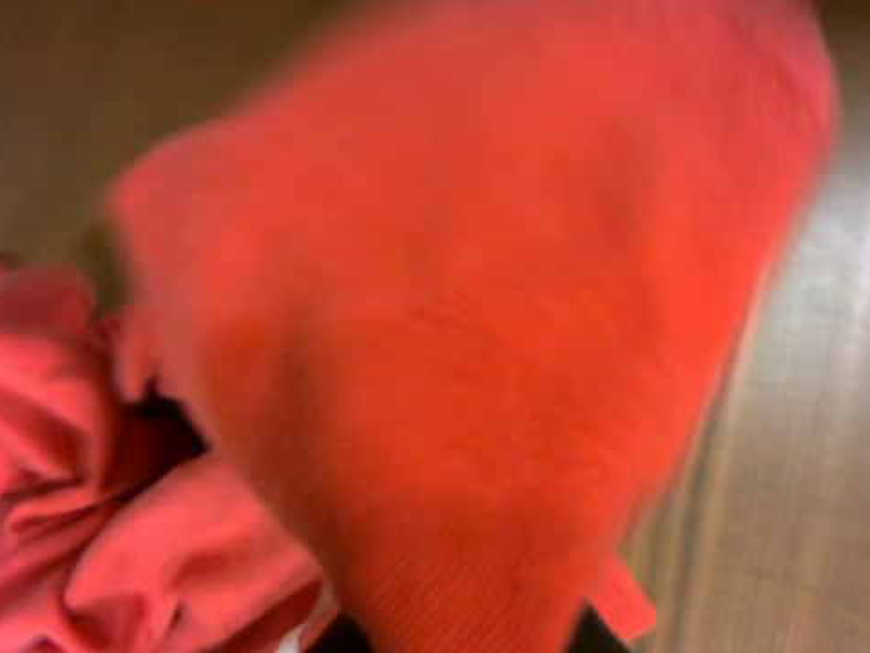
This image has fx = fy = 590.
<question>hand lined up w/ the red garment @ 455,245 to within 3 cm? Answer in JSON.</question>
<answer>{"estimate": true}</answer>
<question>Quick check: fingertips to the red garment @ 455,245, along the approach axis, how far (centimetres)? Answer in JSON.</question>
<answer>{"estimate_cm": 18.6}</answer>
